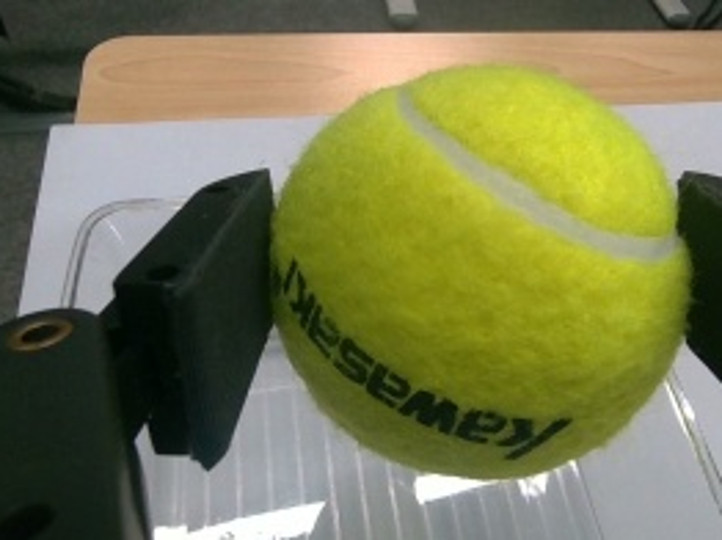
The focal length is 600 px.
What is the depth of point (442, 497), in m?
0.212
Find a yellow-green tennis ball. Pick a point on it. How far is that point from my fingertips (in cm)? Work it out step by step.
Where the fingertips would meet: at (461, 238), depth ≈ 10.8 cm
Yellow-green tennis ball: at (480, 265), depth ≈ 8.1 cm
Forward = object depth - fingertip depth = 8.1 - 10.8 = -2.7 cm
Right of the fingertips ≈ 0.1 cm
Down from the fingertips ≈ 0.5 cm
Straight-line distance = √(forward² + right² + down²) = √((-2.7)² + 0.1² + 0.5²) = 2.7 cm
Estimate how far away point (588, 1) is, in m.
1.757
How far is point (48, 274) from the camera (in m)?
0.241
